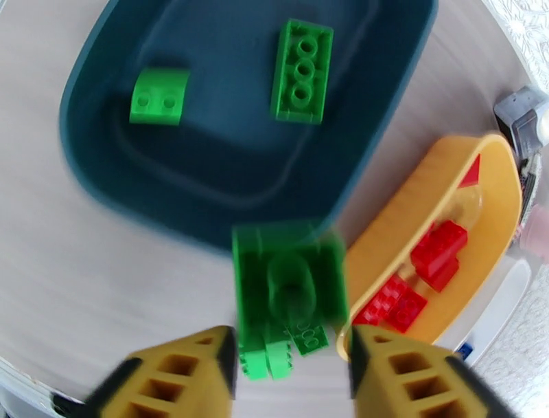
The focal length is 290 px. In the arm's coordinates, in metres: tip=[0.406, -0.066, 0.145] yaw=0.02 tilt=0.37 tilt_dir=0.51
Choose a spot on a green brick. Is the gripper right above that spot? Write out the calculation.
Green brick: at (289, 276)
Spot straight below the gripper: (226, 216)
Offset right in the picture ≈ 0.001 m
Offset up in the picture ≈ 0.026 m (measured parallel to the ground, though from here the point appears below the landing spot)
Picture right, in the arm's axes = (cos(yaw), sin(yaw)) = (cos(0.02), sin(0.02)) = (1.000, 0.020)
Picture up, in the arm's axes = (-sin(yaw), cos(yaw)) = (-0.020, 1.000)
Move = offset right × picture right + offset up × picture up = 0.001 × (1.000, 0.020) + 0.026 × (-0.020, 1.000) = (0.000, 0.026) m
Goal = tip + move = (0.406, -0.066) + (0.000, 0.026) = (0.406, -0.040) m
Distance to move = √(0.000² + 0.026²) = 0.026 m
Lined up (within 0.02 m)? 0.026 ≥ 0.02, so no
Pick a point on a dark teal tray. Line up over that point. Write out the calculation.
Dark teal tray: at (82, 157)
Spot straight below the gripper: (226, 216)
Offset right in the picture ≈ -0.083 m
Offset up in the picture ≈ 0.059 m
Picture right, in the arm's axes = (cos(yaw), sin(yaw)) = (cos(0.02), sin(0.02)) = (1.000, 0.020)
Picture up, in the arm's axes = (-sin(yaw), cos(yaw)) = (-0.020, 1.000)
Move = offset right × picture right + offset up × picture up = -0.083 × (1.000, 0.020) + 0.059 × (-0.020, 1.000) = (-0.084, 0.057) m
Goal = tip + move = (0.406, -0.066) + (-0.084, 0.057) = (0.322, -0.009) m
Distance to move = √((-0.084)² + 0.057²) = 0.102 m
Lined up to begin with (within 0.02 m)? 0.102 ≥ 0.02, so no
